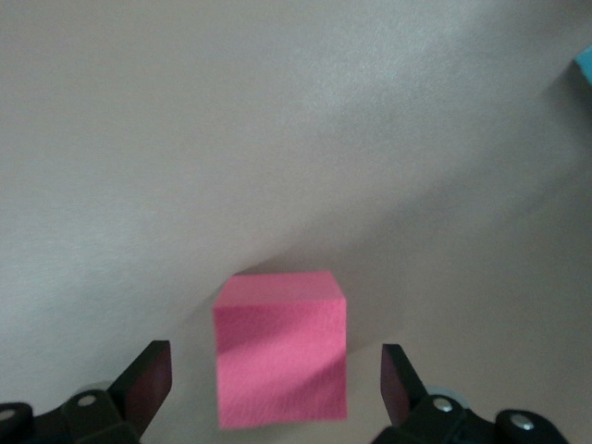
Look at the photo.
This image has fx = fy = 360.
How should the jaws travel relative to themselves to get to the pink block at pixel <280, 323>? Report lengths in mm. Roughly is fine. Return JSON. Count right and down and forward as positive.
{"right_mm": 2, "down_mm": -19, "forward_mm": -2}
